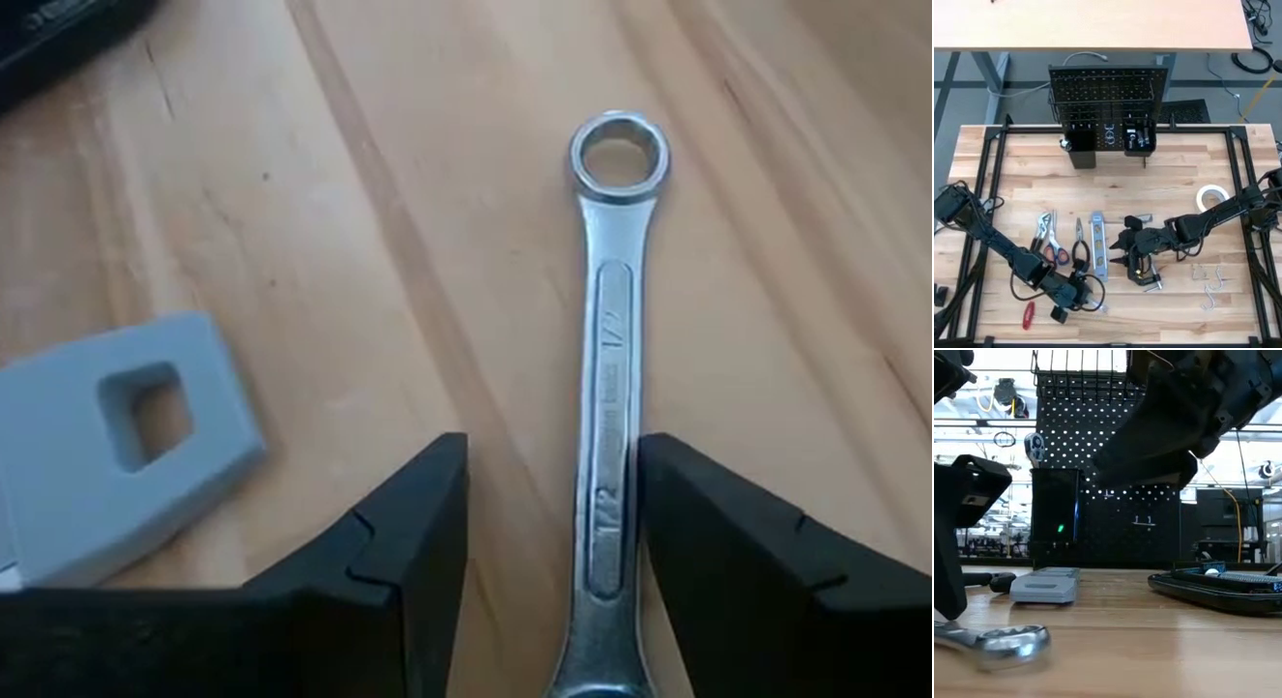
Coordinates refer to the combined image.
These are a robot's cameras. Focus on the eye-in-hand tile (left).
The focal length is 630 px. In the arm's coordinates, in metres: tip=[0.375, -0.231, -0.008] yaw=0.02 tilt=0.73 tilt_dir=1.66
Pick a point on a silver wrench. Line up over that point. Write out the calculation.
Silver wrench: pixel (608, 350)
Spot straight below the gripper: (570, 464)
Gap right in the picture ≈ 0.007 m
Gap up in the picture ≈ 0.018 m
Picture right, in the arm's axes = (cos(yaw), sin(yaw)) = (cos(0.02), sin(0.02)) = (1.000, 0.020)
Picture up, in the arm's axes = (-sin(yaw), cos(yaw)) = (-0.020, 1.000)
Move = gap right × picture right + gap up × picture up = 0.007 × (1.000, 0.020) + 0.018 × (-0.020, 1.000) = (0.007, 0.018) m
New position = tip + move = (0.375, -0.231) + (0.007, 0.018) = (0.382, -0.213) m
Distance to move = √(0.007² + 0.018²) = 0.019 m
Lined up before the move (within 0.02 m)? 0.019 < 0.02, so yes
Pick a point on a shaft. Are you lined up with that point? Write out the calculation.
Shaft: pixel (614, 524)
Spot straight below the gripper: (570, 464)
Gap right in the picture ≈ 0.007 m
Gap up in the picture ≈ -0.011 m
Picture right, in the arm's axes = (cos(yaw), sin(yaw)) = (cos(0.02), sin(0.02)) = (1.000, 0.020)
Picture up, in the arm's axes = (-sin(yaw), cos(yaw)) = (-0.020, 1.000)
Move = gap right × picture right + gap up × picture up = 0.007 × (1.000, 0.020) + (-0.011) × (-0.020, 1.000) = (0.007, -0.011) m
New position = tip + move = (0.375, -0.231) + (0.007, -0.011) = (0.382, -0.242) m
Distance to move = √(0.007² + (-0.011)²) = 0.013 m
Lined up (within 0.02 m)? 0.013 < 0.02, so yes
